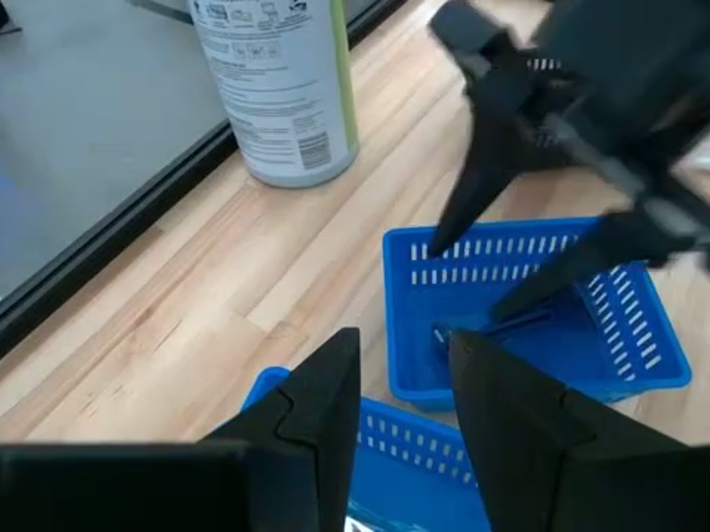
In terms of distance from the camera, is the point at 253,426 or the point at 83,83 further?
the point at 83,83

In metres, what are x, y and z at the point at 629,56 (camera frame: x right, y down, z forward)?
(0.079, -0.060, 0.136)

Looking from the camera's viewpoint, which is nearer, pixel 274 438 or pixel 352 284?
pixel 274 438

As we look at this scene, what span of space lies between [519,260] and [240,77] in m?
0.23

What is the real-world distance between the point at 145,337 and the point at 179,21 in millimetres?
2660

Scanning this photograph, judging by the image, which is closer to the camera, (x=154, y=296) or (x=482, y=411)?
(x=482, y=411)

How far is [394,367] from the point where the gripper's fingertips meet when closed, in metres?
0.15

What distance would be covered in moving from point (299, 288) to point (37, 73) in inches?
104.85

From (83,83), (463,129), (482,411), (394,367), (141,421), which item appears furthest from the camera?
(83,83)

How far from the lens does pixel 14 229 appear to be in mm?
1740

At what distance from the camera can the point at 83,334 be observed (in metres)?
0.35

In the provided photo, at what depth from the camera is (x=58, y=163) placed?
1938 mm

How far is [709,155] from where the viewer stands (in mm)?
397

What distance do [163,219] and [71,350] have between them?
12.9 cm

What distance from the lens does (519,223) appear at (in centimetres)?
30.4

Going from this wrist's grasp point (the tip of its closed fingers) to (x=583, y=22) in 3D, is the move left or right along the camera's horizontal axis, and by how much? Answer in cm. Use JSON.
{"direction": "right", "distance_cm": 5.7}

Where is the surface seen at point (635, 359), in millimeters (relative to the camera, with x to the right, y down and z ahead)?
(164, 55, 275)

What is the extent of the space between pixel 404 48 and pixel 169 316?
15.34 inches

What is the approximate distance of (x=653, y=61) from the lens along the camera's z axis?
0.435 ft

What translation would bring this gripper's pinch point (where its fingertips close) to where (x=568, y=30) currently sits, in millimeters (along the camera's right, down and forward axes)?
(54, -93, 38)

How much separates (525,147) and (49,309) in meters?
0.35

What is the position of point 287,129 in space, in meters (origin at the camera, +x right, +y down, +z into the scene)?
(-0.052, -0.105, 0.369)

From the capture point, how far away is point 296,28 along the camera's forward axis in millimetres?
310

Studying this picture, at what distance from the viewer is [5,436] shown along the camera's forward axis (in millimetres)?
313

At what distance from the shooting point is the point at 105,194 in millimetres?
1810

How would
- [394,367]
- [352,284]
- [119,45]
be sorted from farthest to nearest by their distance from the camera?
[119,45], [352,284], [394,367]

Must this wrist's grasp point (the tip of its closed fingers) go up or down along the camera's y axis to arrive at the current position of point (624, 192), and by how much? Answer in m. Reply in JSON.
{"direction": "up", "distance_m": 0.051}
